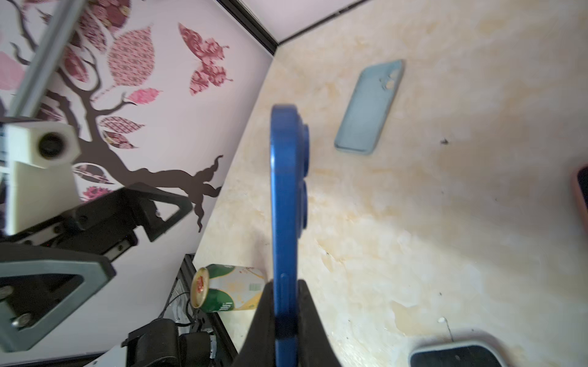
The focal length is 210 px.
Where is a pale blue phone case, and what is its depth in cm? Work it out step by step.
Position in the image: (376, 87)
Edge pixels: (351, 152), (385, 63)
Span in pixels = √((385 − 351)² + (152 − 63)²) = 95 px
Real span ≈ 15.2 cm
Distance from the camera = focal length × real span ÷ span in pixels = 210 × 15.2 ÷ 95 = 33.6 cm
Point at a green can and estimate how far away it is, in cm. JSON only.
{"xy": [227, 287], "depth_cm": 32.2}
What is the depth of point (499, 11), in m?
0.252
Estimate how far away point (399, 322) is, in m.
0.224
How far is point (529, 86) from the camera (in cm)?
21.0
